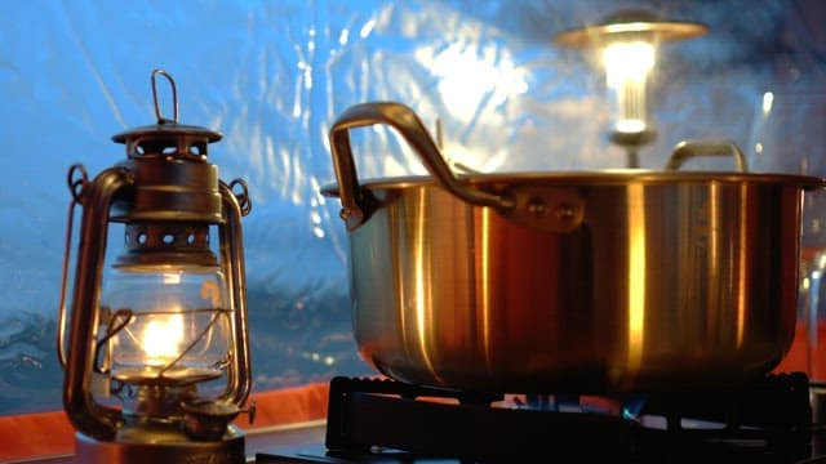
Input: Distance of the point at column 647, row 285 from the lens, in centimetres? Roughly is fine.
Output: Looking through the camera, the point at column 647, row 285 is about 108 centimetres away.
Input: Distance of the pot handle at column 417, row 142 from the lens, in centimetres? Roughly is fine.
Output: Looking through the camera, the pot handle at column 417, row 142 is about 105 centimetres away.
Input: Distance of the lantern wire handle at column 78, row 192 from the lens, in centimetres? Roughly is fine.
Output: Looking through the camera, the lantern wire handle at column 78, row 192 is about 117 centimetres away.
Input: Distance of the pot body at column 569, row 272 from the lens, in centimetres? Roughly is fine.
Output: Looking through the camera, the pot body at column 569, row 272 is about 108 centimetres away.
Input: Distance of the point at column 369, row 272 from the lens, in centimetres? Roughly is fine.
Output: Looking through the camera, the point at column 369, row 272 is about 115 centimetres away.
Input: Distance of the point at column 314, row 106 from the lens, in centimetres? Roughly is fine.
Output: Looking through the camera, the point at column 314, row 106 is about 153 centimetres away.
